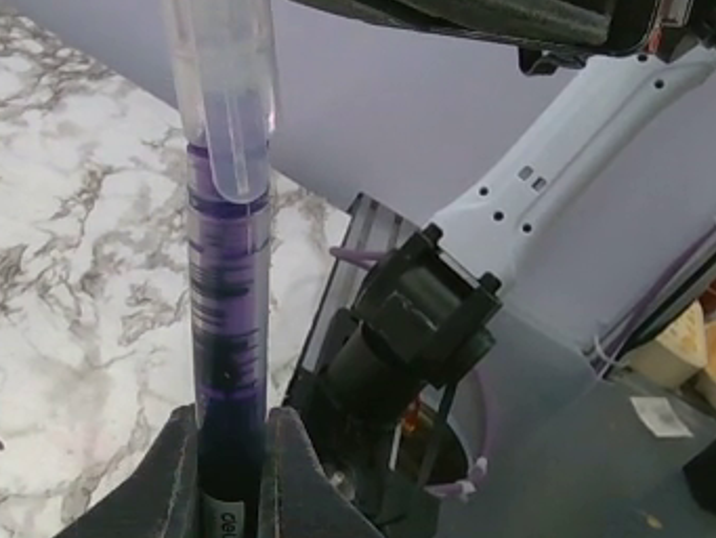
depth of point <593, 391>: 83 cm
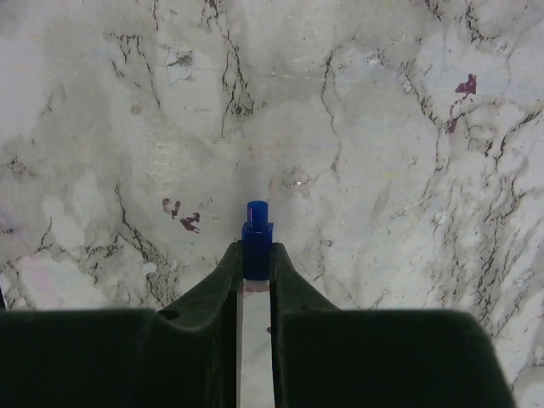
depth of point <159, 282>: 17 cm
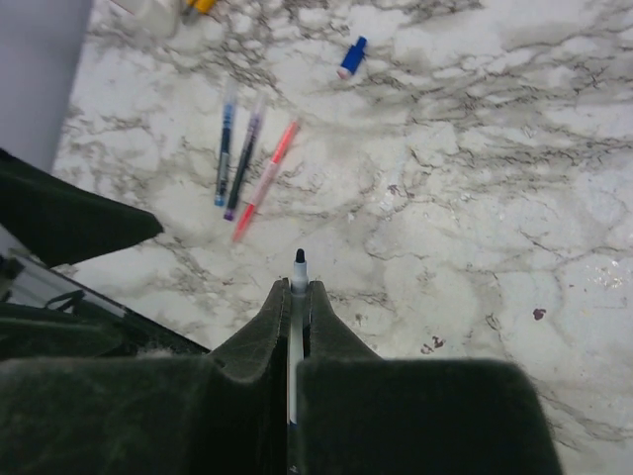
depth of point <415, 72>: 35 cm
